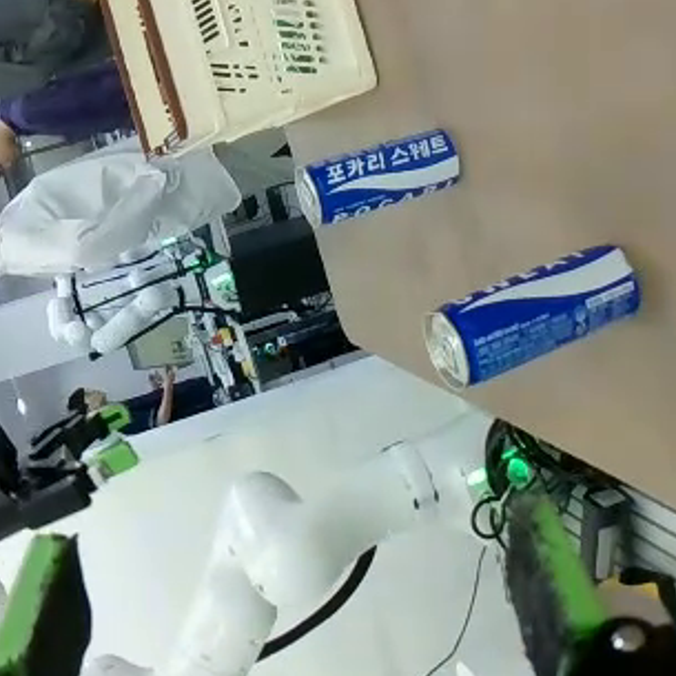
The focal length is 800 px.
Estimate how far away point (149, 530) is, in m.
1.862
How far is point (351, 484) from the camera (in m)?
1.001
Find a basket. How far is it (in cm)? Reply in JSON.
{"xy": [242, 14], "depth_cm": 71.6}
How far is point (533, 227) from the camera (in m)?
0.585
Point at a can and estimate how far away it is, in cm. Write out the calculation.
Location: (377, 176)
Edge pixels: (300, 200), (458, 155)
Span in the image = sqrt((458 - 300)^2 + (200 - 155)^2) = 164 px
Real span ≈ 13.9 cm
Depth = focal length * real span / span in the image = 800 * 13.9 / 164 = 67.8 cm
